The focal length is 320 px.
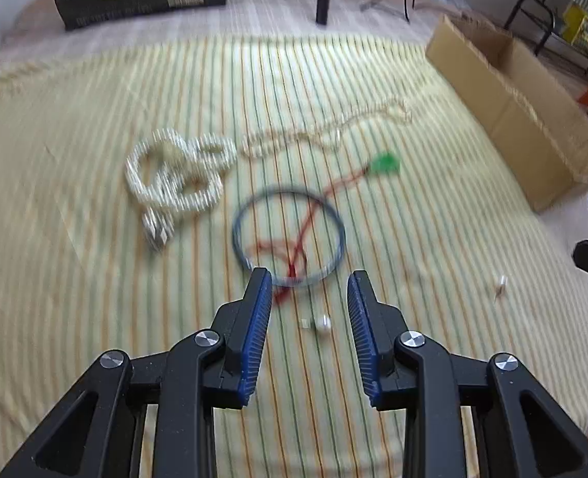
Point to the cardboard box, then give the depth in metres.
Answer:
(528,120), 0.216 metres

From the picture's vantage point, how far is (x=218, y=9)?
320 millimetres

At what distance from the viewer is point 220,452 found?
13.6 cm

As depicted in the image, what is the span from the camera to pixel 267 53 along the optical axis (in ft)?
0.920

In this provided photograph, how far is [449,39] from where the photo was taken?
27.7 centimetres

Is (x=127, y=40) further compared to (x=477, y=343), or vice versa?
(x=127, y=40)

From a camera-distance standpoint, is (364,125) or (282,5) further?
(282,5)

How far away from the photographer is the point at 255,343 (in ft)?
0.290

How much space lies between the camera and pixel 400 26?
374 millimetres

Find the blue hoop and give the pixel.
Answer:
[288,233]

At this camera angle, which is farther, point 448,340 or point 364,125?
point 364,125

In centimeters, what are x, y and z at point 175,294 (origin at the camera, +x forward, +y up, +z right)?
(16.9, -3.3, -6.7)

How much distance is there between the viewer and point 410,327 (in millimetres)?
182

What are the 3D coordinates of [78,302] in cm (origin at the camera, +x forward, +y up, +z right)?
(15.3, -4.1, -12.6)

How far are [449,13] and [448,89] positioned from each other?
1.164 ft

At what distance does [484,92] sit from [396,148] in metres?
0.136

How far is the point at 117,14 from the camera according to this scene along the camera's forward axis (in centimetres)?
27.8

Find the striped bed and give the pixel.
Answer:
(48,233)

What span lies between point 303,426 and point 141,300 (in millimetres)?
112

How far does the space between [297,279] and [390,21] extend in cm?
41.7
